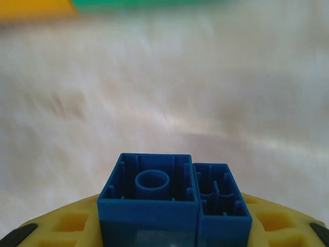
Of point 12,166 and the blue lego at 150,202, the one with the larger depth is point 12,166.
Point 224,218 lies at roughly 60 mm from the camera.
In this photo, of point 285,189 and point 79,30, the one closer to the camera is point 285,189.
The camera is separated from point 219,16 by 157 mm.
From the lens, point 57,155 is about 203 mm away.
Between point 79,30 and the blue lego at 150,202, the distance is 189 mm.
